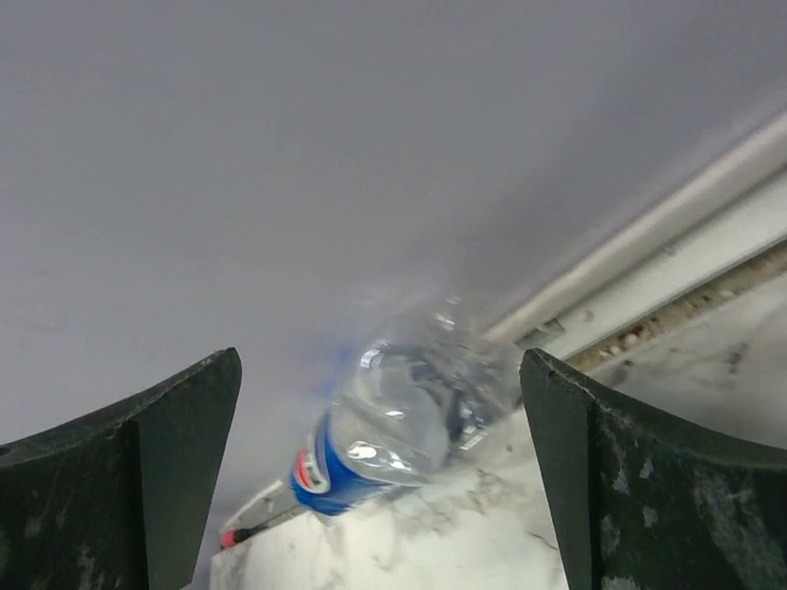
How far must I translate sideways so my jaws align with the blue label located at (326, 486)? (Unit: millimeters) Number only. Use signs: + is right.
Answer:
-26
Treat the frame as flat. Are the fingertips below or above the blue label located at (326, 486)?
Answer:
above
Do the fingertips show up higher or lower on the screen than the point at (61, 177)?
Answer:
lower
